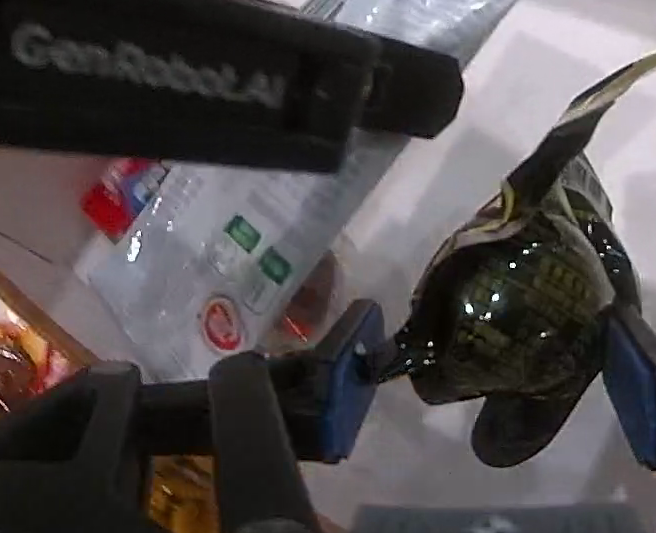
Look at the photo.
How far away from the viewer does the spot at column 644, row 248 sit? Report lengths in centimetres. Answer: about 23.5 centimetres
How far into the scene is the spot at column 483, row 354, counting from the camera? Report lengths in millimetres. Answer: about 122 millimetres
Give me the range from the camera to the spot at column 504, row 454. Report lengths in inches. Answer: about 5.4 inches
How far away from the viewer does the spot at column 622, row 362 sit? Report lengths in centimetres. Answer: about 11.0 centimetres
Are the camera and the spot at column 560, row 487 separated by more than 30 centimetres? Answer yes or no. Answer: no
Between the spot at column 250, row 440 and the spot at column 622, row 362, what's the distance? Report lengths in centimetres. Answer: about 6.1 centimetres
